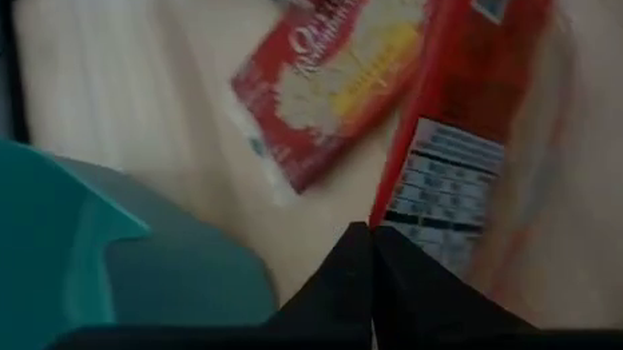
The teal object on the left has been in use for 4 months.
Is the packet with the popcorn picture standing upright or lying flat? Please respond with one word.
Flat
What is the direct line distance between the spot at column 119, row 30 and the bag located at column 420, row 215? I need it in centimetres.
38.0
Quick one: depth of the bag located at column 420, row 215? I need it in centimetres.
12.3
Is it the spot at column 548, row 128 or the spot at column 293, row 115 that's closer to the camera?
spot at column 548, row 128
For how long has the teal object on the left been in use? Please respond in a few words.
4 months
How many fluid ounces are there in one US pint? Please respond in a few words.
16 fluid ounces
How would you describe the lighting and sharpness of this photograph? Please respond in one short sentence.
The photograph is dim and blurry.
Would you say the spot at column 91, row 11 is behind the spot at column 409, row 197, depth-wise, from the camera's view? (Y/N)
Y
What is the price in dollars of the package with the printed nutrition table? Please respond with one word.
Unknown
